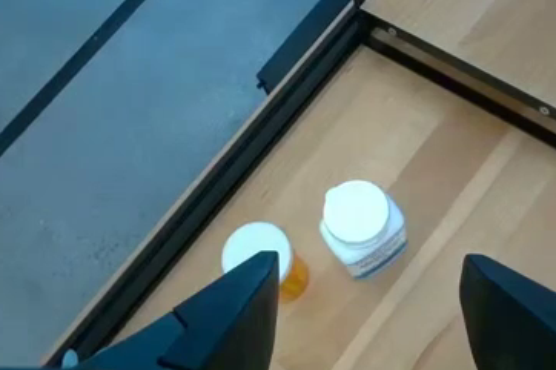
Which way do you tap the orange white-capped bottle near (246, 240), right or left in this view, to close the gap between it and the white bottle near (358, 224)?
right
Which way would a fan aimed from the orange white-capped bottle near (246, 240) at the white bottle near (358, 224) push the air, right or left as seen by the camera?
right
